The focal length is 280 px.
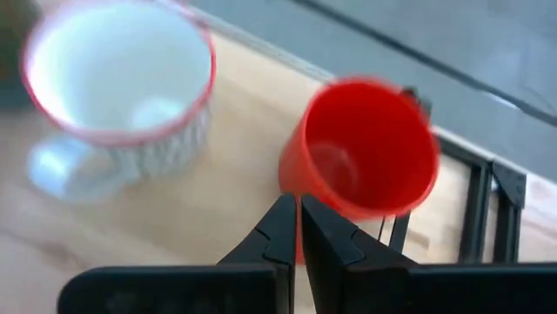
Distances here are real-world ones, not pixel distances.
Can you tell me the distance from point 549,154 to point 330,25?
151.9 cm

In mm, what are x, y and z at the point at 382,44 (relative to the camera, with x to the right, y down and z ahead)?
(645, -678, 1711)

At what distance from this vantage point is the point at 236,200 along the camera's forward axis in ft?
0.754

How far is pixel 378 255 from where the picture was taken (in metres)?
0.062

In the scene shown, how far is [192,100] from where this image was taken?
0.139 m

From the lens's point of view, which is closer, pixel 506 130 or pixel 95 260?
pixel 95 260

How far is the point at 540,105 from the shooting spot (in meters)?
1.790

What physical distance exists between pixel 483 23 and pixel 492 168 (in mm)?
2067

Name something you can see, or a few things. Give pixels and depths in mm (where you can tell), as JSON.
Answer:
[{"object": "white mug", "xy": [122, 78], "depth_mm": 136}, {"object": "red mug", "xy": [370, 149]}]

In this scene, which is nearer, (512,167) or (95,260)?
(95,260)

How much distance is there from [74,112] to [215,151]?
4.82 inches

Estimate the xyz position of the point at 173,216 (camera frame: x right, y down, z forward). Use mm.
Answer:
(-80, 47, 218)

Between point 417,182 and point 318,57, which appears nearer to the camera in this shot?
point 417,182

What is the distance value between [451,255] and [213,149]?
387 mm

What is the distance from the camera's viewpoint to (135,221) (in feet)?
0.698

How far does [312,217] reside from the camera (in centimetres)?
8.3

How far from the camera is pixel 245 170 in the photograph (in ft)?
0.785

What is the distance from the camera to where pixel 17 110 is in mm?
215
